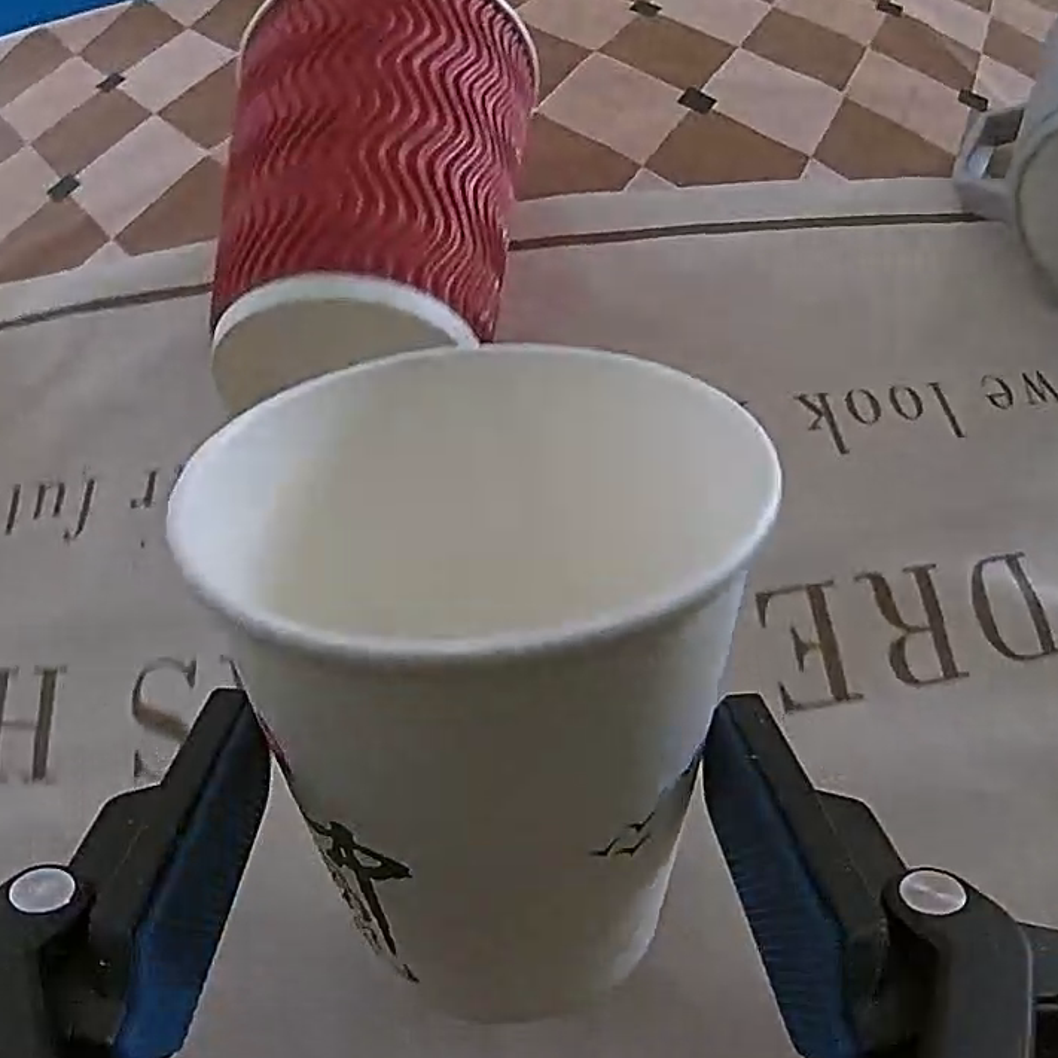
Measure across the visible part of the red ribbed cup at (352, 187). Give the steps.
True size: about 6.8 cm
Endpoints: (228, 173), (511, 206)
Size in the image = sqrt((511 - 228)^2 + (206 - 173)^2) = 285 px
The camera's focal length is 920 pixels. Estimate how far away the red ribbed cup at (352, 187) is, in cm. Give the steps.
Distance from the camera = focal length * true size / size in the image = 920 * 6.8 / 285 = 22.0 cm
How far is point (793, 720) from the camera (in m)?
0.18
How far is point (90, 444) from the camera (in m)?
0.24
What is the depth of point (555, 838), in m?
0.09
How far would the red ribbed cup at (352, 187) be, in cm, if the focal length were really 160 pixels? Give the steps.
Distance from the camera = focal length * true size / size in the image = 160 * 6.8 / 285 = 3.8 cm
